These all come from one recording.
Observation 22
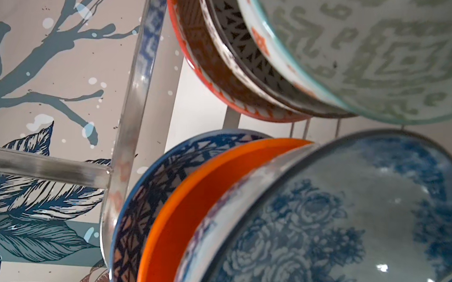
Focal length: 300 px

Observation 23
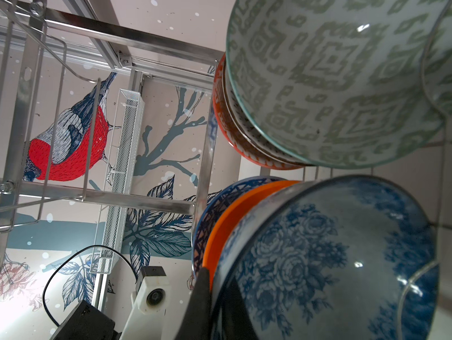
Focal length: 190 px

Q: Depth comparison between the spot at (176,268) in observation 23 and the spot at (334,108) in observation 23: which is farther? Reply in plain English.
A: When the spot at (176,268) in observation 23 and the spot at (334,108) in observation 23 are compared by camera distance, the farther is the spot at (176,268) in observation 23.
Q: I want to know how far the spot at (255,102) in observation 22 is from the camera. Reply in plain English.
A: In camera coordinates, the spot at (255,102) in observation 22 has a depth of 14.7 centimetres.
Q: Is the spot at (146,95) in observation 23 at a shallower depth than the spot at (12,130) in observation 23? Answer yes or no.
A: no
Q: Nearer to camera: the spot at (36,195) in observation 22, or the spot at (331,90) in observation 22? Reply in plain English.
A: Between the spot at (36,195) in observation 22 and the spot at (331,90) in observation 22, the lens is nearest to the spot at (331,90) in observation 22.
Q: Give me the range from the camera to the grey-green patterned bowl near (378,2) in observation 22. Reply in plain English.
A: The range from the camera to the grey-green patterned bowl near (378,2) in observation 22 is 14.7 centimetres.
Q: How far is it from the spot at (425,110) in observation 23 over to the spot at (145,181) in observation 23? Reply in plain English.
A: Going straight from the spot at (425,110) in observation 23 to the spot at (145,181) in observation 23 covers 61.8 centimetres.
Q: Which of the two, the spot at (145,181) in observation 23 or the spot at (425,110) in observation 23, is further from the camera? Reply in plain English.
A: Measured from the camera, the farther of the spot at (145,181) in observation 23 and the spot at (425,110) in observation 23 is the spot at (145,181) in observation 23.
